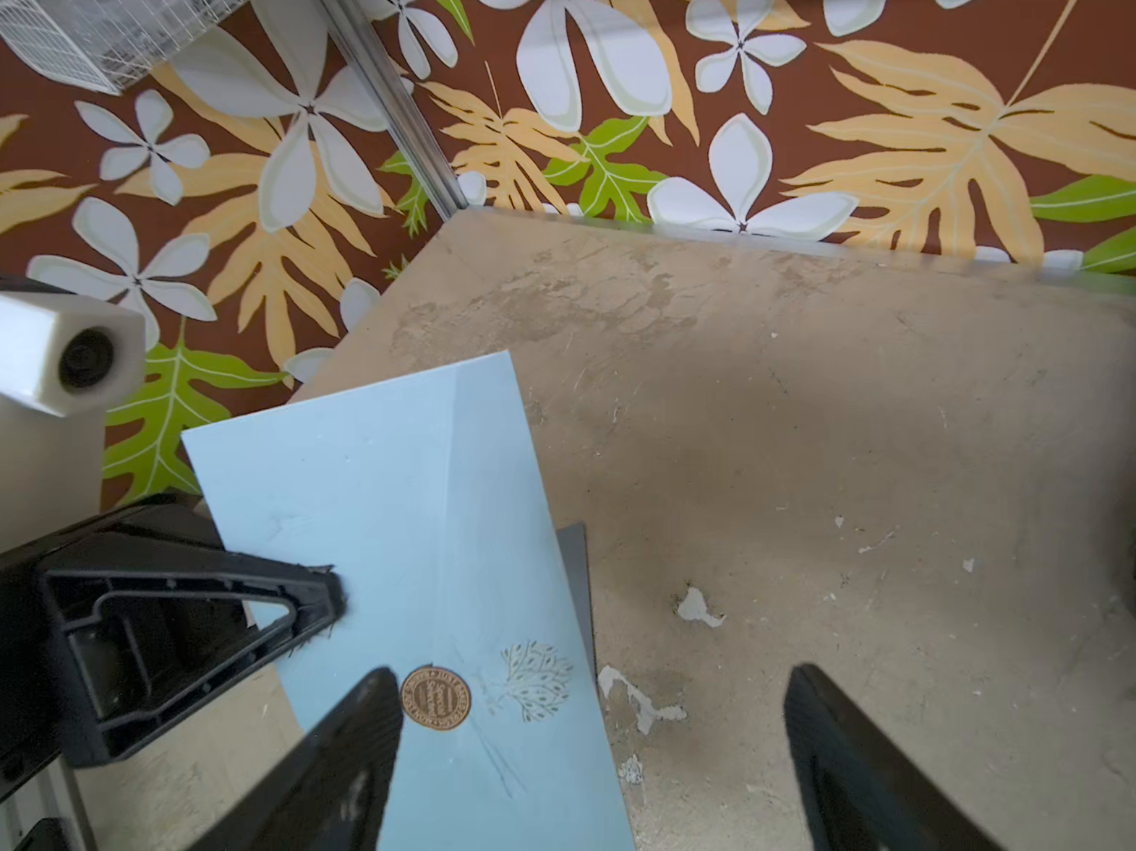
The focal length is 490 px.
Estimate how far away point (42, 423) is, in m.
0.153
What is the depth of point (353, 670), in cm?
17.4
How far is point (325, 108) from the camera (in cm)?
61.8
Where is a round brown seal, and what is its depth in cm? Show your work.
Pixel: (435, 696)
Endpoints: (425, 727), (447, 669)
Size in the image = √((447 − 425)² + (727 − 669)²) = 62 px
Real size ≈ 2.3 cm
Depth = focal length × real size / size in the image = 490 × 2.3 / 62 = 18.2 cm
